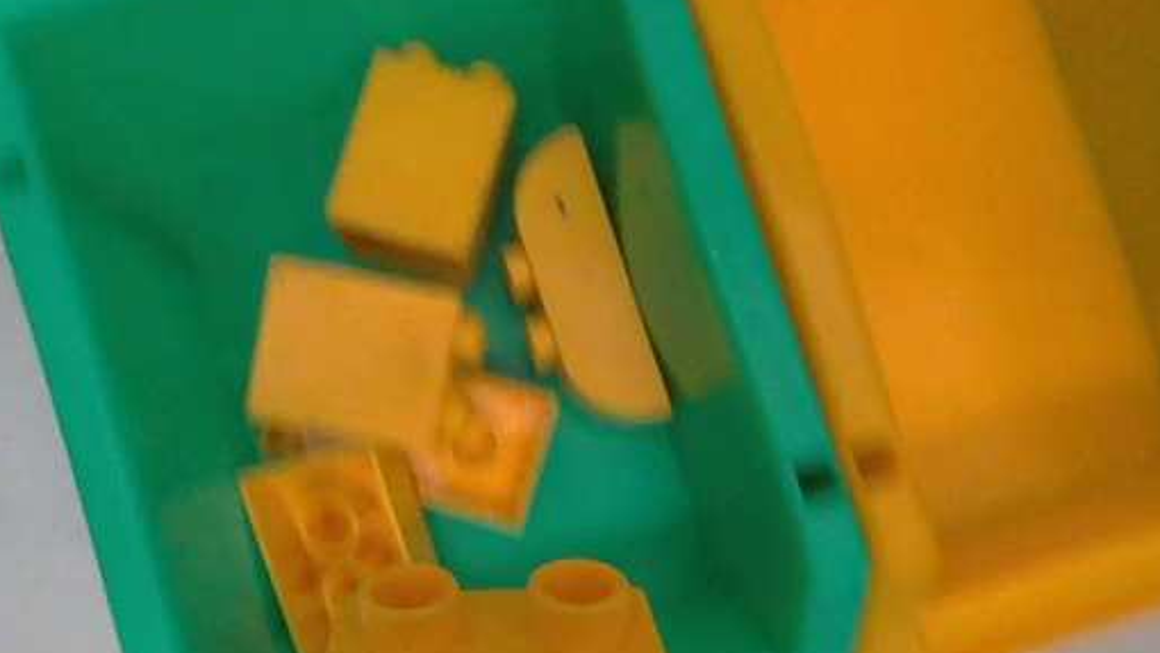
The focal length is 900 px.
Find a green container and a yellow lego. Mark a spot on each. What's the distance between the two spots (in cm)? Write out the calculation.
Green container: at (158, 73), depth ≈ 17.6 cm
Yellow lego: at (410, 201), depth ≈ 18.9 cm
Offset in the image plane ≈ 5.4 cm
Depth offset = 18.9 − 17.6 = 1.3 cm
Total distance = √(offset in the image plane² + depth offset²) = √(5.4² + 1.3²) = 5.6 cm
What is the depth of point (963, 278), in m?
0.219
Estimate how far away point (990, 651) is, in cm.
18.3
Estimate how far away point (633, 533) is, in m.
0.218
